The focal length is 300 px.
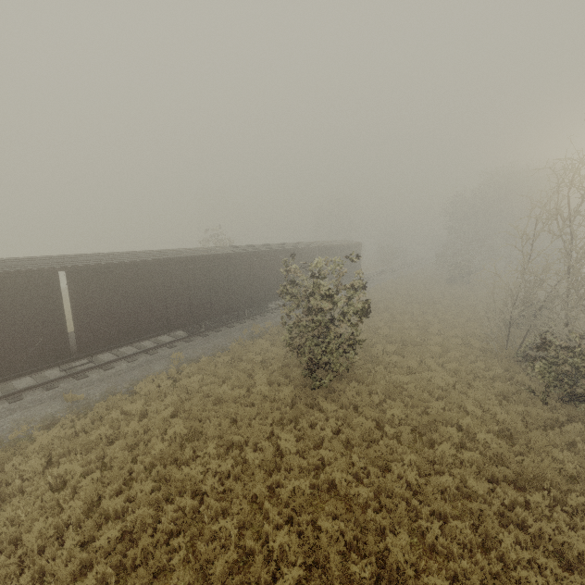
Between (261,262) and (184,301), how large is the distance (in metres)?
6.10

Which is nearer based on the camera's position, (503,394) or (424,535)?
(424,535)

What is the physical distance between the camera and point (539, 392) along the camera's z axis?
12285 mm

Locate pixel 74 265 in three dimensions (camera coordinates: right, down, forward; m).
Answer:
(-8.20, -1.02, 11.15)

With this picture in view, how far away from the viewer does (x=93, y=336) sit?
12005 millimetres

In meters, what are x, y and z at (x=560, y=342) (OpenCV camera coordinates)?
(10.14, 1.91, 11.22)

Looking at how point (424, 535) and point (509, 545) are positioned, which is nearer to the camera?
point (509, 545)

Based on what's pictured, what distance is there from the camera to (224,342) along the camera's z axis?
1698cm

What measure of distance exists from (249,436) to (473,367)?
442 inches

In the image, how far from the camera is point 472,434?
952cm

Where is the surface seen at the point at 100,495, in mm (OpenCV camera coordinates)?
(-5022, 5316, 7761)

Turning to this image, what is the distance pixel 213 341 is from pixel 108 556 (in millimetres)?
11290

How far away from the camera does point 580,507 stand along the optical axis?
7452 millimetres

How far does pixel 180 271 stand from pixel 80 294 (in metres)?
4.37

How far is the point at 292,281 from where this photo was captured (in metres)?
12.0

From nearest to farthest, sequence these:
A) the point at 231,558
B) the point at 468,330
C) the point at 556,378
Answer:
the point at 231,558, the point at 556,378, the point at 468,330

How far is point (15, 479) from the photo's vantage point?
25.2 ft

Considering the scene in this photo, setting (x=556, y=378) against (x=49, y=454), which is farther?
(x=556, y=378)

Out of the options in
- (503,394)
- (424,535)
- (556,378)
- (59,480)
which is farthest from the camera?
(503,394)

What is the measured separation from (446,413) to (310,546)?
21.1ft

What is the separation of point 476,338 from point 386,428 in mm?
12204
